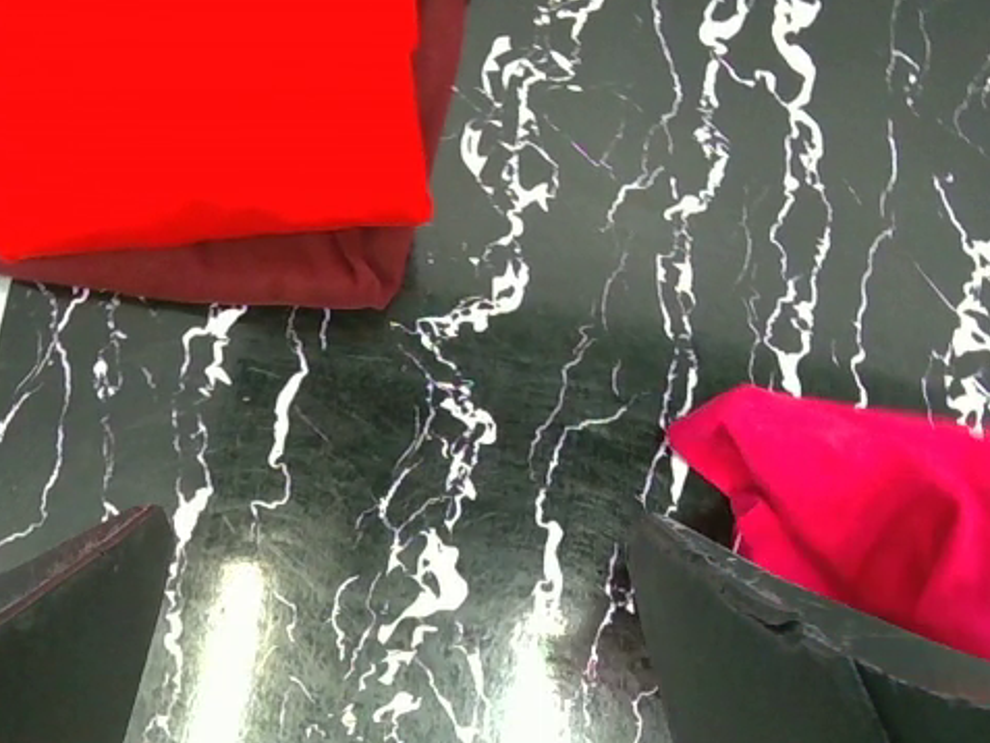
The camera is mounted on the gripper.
fingertip distance (the cloth seen at (351, 268)) - 0.237 meters
